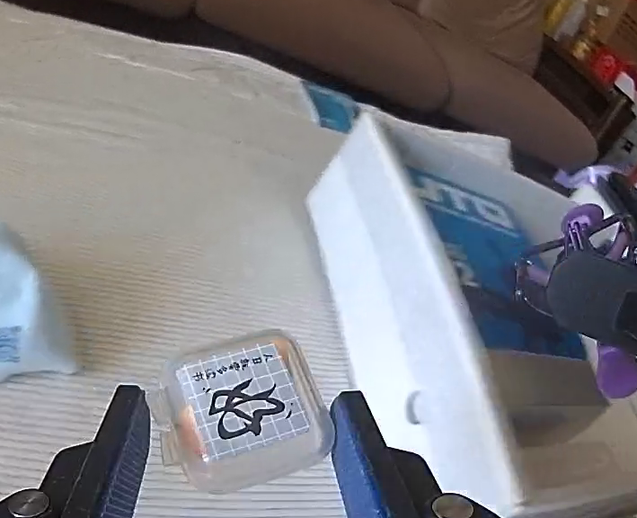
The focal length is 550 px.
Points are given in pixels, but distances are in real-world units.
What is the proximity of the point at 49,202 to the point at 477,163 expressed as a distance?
356 mm

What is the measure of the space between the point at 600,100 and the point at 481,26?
451mm

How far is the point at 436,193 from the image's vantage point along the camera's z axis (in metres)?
0.432

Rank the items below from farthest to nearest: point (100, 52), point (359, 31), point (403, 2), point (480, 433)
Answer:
point (403, 2) → point (359, 31) → point (100, 52) → point (480, 433)

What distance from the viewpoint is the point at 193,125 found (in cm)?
49.8

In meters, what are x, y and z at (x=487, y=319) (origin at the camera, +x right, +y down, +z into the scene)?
(0.110, 0.039, 0.347)

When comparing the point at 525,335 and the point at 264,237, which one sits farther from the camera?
the point at 264,237

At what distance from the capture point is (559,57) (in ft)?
5.566

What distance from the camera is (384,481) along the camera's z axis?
0.085 m

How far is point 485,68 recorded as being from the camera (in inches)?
55.14

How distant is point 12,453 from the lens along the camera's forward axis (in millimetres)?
219

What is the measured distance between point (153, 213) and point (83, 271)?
0.275ft

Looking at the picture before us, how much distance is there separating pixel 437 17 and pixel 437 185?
1351 millimetres

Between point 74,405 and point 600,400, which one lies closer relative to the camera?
point 74,405

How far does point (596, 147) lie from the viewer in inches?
60.32

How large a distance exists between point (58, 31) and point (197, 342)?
408 millimetres

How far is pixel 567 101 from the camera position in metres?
1.663

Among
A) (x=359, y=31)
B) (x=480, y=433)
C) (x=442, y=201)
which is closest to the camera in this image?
(x=480, y=433)

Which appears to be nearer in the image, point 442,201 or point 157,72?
point 442,201

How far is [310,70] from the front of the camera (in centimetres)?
114.5

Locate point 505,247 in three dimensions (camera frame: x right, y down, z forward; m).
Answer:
(0.152, -0.009, 0.431)

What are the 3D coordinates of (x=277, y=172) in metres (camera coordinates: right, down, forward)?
(-0.037, -0.080, 0.507)

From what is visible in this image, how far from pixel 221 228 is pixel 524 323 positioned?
0.761 ft
